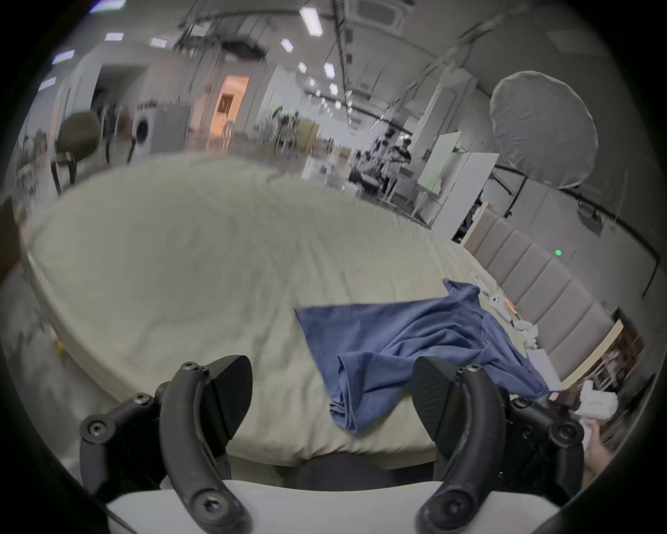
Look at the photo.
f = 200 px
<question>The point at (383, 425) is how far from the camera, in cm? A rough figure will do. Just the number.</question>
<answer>20</answer>
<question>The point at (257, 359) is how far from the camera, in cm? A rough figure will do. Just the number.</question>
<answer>23</answer>
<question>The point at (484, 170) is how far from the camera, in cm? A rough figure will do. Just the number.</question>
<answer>212</answer>
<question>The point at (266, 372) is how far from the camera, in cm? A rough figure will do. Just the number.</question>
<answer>22</answer>
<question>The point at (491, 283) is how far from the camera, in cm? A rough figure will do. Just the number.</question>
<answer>87</answer>
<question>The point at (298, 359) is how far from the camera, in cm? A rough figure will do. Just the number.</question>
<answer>25</answer>
